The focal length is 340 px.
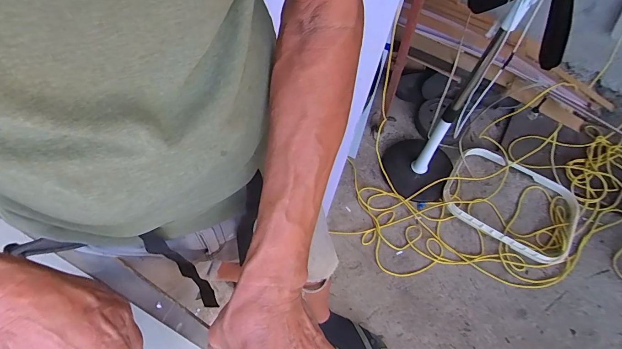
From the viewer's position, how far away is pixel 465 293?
1.150 metres

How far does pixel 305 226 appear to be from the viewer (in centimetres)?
28.6

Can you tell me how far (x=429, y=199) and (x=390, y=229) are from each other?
20.0 centimetres

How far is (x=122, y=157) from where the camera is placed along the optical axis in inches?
8.61

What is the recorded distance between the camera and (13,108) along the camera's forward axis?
16.4cm

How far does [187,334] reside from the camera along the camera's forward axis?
0.363 m

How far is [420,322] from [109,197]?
1.081 m

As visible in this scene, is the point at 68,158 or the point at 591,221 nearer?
the point at 68,158

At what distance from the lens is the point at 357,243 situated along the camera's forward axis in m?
1.211

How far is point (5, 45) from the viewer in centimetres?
14.6

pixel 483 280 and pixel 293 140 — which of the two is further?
pixel 483 280

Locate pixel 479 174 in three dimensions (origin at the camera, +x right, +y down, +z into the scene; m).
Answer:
(0.668, 0.001, 1.352)

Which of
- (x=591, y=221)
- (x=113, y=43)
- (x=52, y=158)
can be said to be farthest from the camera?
(x=591, y=221)

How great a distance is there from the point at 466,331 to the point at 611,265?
64.9cm

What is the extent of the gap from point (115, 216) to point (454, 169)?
50.00 inches

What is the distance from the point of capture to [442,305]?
1122 mm

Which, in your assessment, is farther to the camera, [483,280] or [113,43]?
[483,280]

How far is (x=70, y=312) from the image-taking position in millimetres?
249

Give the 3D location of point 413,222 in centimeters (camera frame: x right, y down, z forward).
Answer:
(37.4, 17.6, 124.9)

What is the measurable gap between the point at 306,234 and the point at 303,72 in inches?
5.21

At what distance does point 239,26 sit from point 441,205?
46.45 inches

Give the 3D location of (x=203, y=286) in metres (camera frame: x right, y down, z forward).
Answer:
(-0.165, 0.172, 0.525)

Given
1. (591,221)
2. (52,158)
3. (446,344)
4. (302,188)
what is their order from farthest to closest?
1. (591,221)
2. (446,344)
3. (302,188)
4. (52,158)
